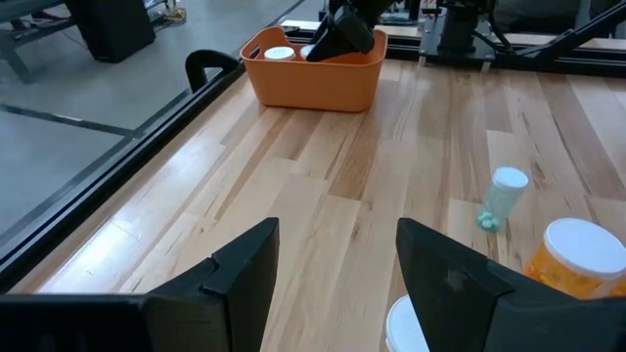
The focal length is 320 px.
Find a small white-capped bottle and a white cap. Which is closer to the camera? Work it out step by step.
Small white-capped bottle: at (510, 180), depth ≈ 26.3 cm
White cap: at (583, 245), depth ≈ 20.9 cm
Depths: 20.9 < 26.3
Closer: white cap
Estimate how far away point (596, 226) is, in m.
0.219
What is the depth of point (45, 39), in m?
3.275
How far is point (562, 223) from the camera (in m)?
0.223
